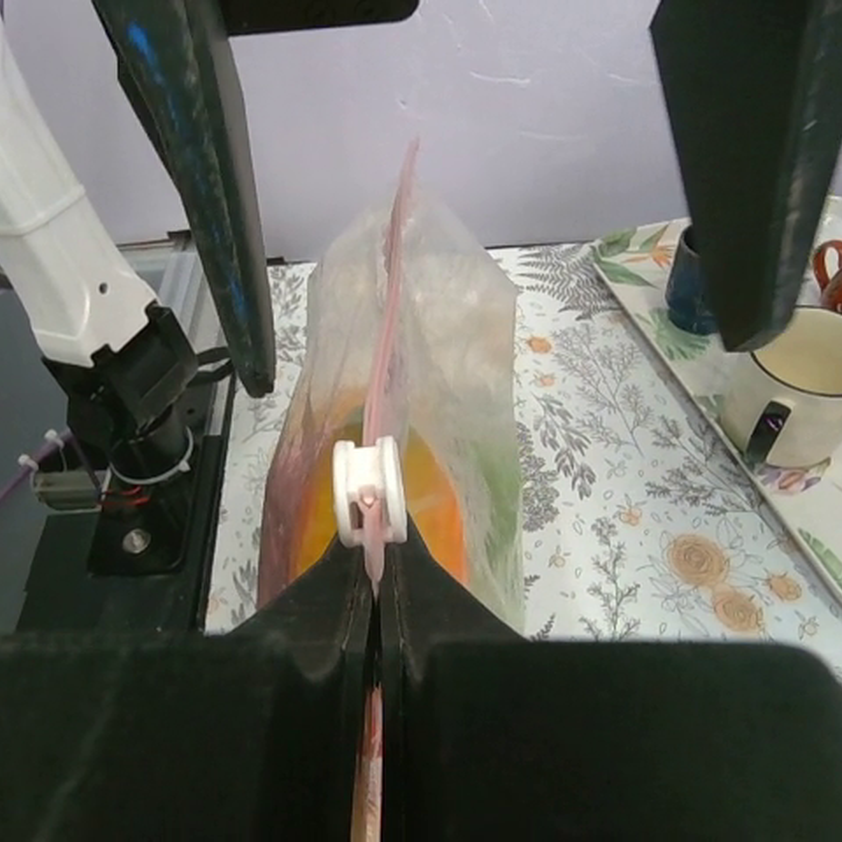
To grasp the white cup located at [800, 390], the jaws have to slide right.
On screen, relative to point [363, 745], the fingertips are higher.
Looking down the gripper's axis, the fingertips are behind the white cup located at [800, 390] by 8.8 in.
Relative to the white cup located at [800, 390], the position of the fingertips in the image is lower.
